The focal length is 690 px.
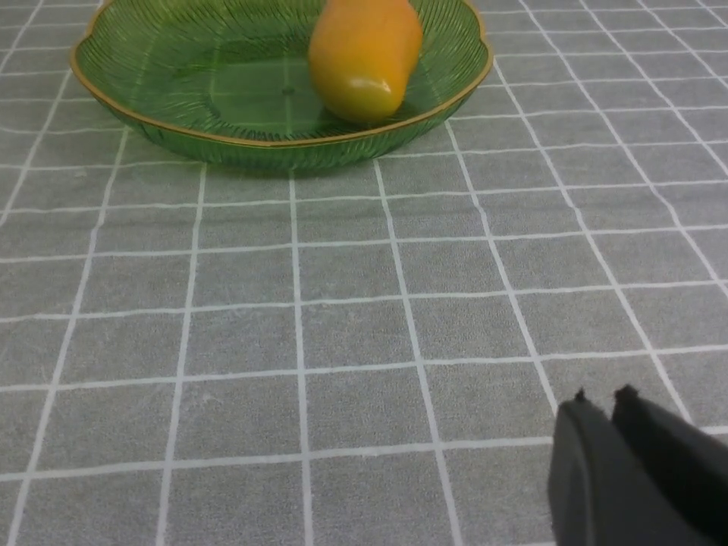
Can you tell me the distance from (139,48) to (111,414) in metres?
0.279

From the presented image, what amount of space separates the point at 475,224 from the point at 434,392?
0.359 feet

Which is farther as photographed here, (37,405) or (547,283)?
(547,283)

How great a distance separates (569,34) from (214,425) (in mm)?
406

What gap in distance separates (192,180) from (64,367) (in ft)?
0.439

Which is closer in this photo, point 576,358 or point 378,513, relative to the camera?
point 378,513

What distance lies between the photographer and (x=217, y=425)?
251 millimetres

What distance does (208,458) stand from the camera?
240 millimetres

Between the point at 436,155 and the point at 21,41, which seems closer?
the point at 436,155

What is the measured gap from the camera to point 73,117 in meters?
0.412

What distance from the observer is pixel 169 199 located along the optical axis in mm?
353

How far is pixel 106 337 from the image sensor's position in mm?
281

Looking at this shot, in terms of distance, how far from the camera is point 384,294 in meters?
0.304

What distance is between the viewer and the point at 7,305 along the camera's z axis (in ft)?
0.963

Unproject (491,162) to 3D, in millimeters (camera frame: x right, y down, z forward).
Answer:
(70, -61, 387)

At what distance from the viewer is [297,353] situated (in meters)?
0.278

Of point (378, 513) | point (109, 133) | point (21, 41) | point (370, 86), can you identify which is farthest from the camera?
point (21, 41)

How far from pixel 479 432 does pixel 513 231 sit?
12.2cm

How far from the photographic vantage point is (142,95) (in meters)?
0.420

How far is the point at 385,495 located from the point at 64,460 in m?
0.113

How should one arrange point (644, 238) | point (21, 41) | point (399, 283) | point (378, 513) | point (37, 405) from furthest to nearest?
point (21, 41)
point (644, 238)
point (399, 283)
point (37, 405)
point (378, 513)

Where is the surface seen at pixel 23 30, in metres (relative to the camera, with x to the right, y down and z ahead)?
(-0.250, -0.178, 0.502)

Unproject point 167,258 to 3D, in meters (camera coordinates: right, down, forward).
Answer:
(-0.092, -0.007, 0.318)
